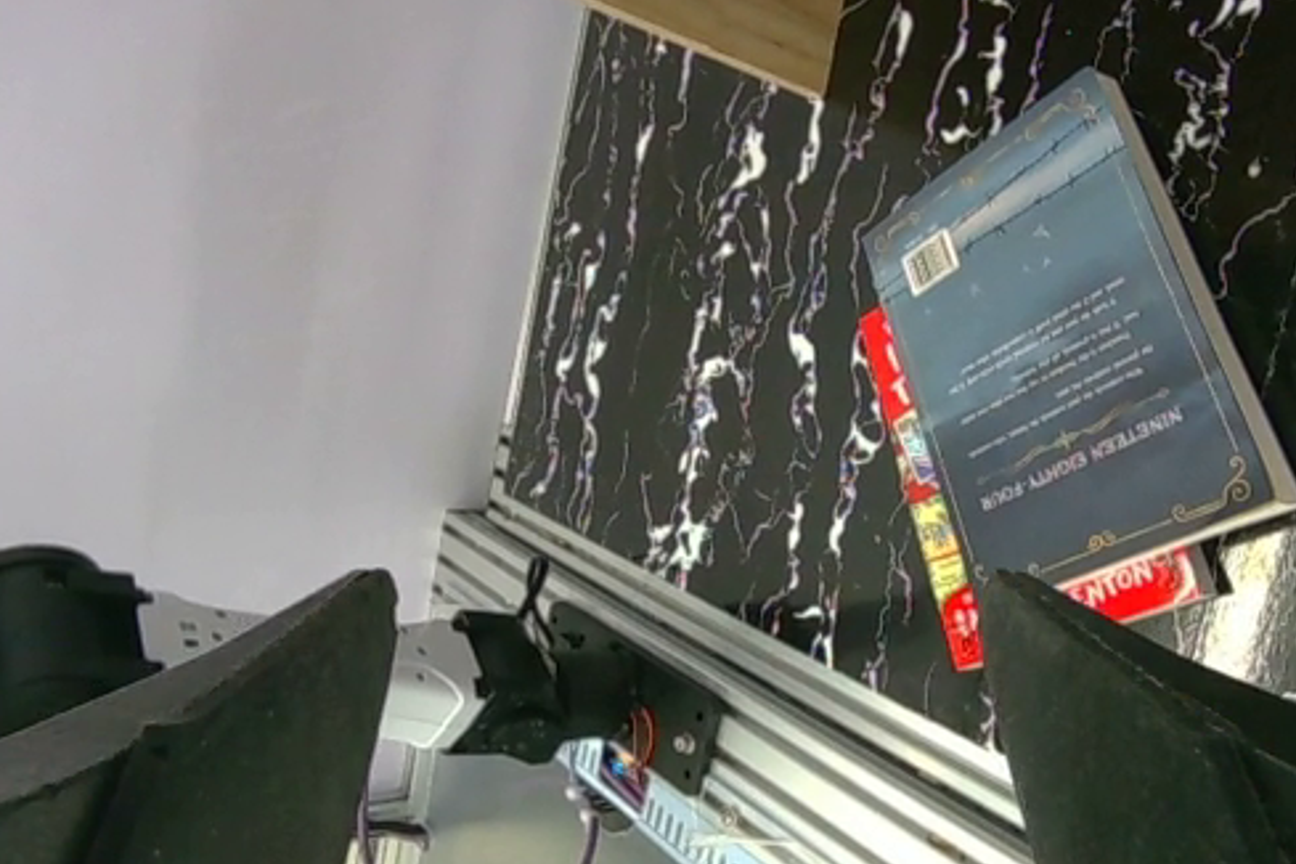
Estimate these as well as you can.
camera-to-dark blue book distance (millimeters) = 445
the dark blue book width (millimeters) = 142
